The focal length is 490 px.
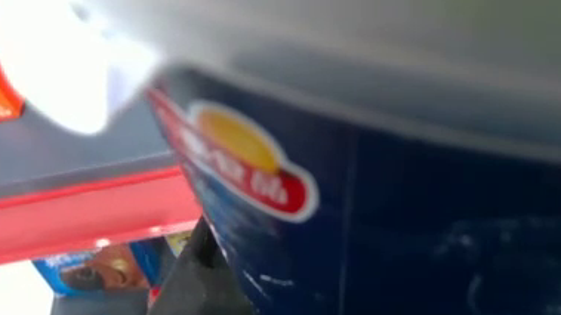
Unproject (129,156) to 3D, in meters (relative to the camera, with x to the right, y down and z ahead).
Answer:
(-0.082, -0.001, 0.277)

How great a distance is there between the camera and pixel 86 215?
10.85 inches

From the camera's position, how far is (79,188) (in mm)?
271

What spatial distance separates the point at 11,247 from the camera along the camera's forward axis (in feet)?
0.919

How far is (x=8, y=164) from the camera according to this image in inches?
11.12

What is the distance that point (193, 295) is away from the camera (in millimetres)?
78

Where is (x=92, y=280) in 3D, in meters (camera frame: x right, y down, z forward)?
(-0.223, 0.147, 0.614)

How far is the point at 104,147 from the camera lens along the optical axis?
28.3 cm

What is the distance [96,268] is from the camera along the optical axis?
1.956ft

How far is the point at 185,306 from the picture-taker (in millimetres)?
76

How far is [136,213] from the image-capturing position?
0.278 m
